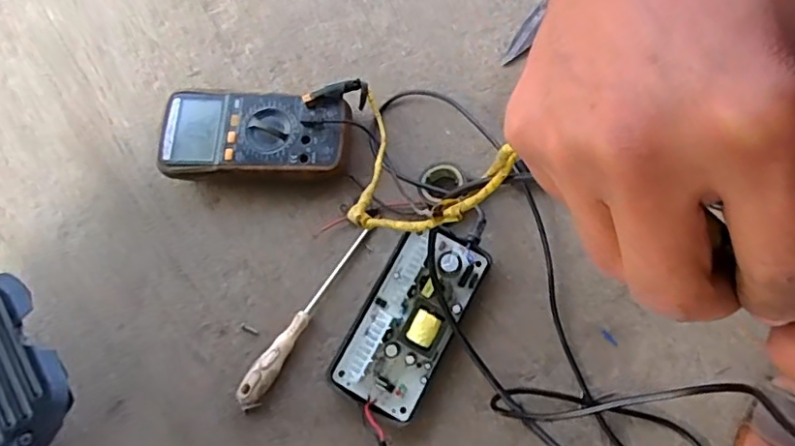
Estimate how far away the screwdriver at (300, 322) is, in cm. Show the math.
Edges: (363, 229), (247, 411)
Real span across the line of sight: about 20.4 cm
Apparent span = sqrt((363 - 247)^2 + (411 - 229)^2) = 216 px
Focal length: about 590 px
Depth = focal length * real span / apparent span = 590 * 20.4 / 216 = 55.7 cm
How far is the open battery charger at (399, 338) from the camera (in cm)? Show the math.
Edges: (456, 235), (364, 404)
Real span across the line of sight: about 17.4 cm
Apparent span = sqrt((456 - 364)^2 + (404 - 235)^2) = 192 px
Depth = focal length * real span / apparent span = 590 * 17.4 / 192 = 53.5 cm
